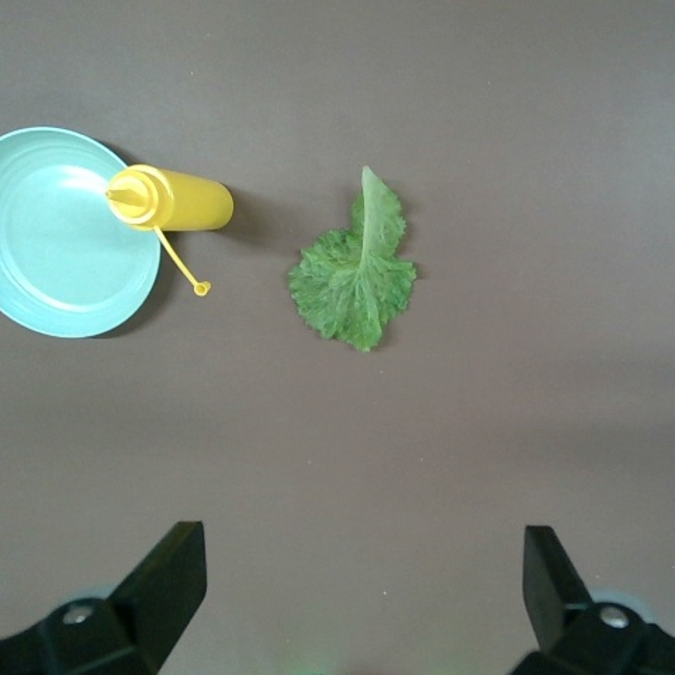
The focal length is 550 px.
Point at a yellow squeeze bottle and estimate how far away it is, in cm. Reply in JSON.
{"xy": [151, 197], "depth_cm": 38.6}
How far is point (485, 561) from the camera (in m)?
0.609
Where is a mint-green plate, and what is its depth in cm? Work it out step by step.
Position in the image: (51, 256)
Endpoints: (10, 134), (96, 334)
Apparent size = √((96 - 10)² + (334 - 134)²) = 218 px
Physical size ≈ 19.9 cm
Depth = focal length × physical size / apparent size = 550 × 19.9 / 218 = 50.2 cm
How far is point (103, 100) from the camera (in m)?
0.514
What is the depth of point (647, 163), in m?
0.513
